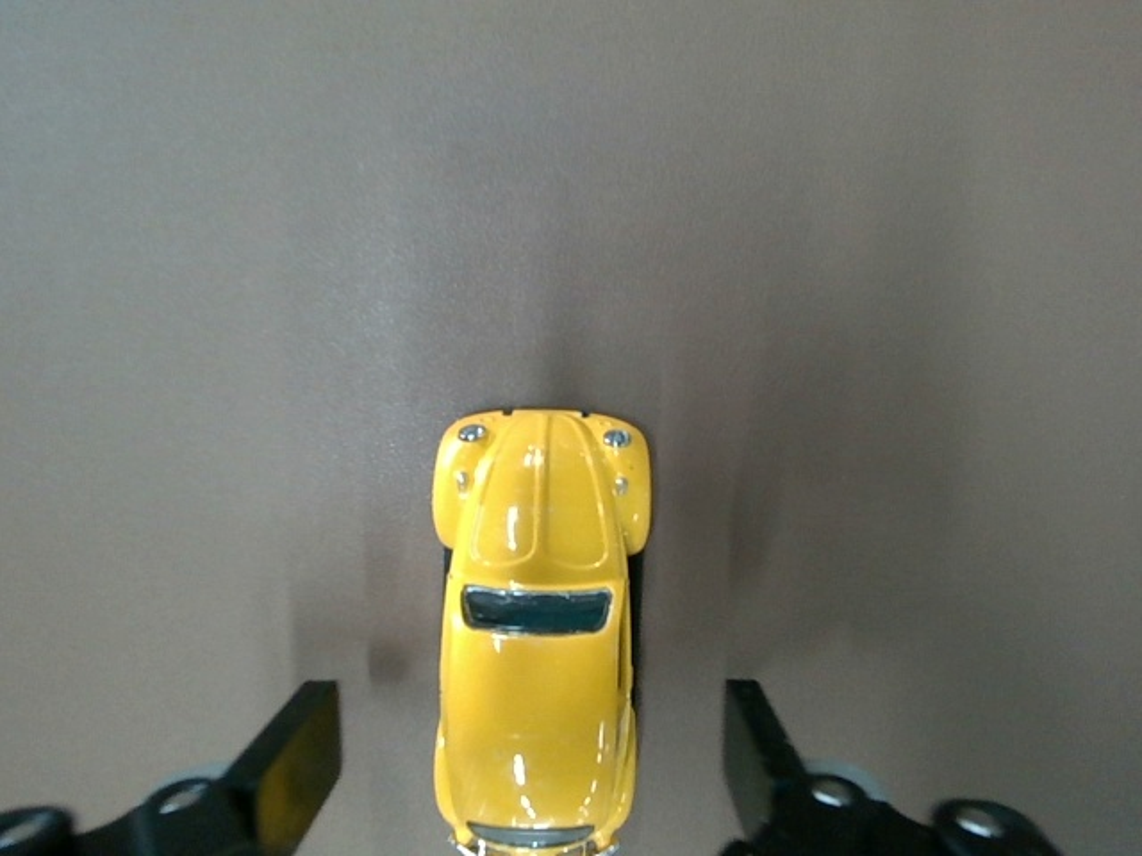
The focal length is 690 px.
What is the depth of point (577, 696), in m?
0.133
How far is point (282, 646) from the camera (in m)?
0.167
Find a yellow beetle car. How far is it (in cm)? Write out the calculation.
Pixel: (541, 491)
Endpoints: (443, 633), (636, 633)
Span in the image = 636 - 443 = 193 px
Actual span ≈ 3.8 cm
Distance = focal length * actual span / span in the image = 690 * 3.8 / 193 = 13.6 cm
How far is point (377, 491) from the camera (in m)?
0.163
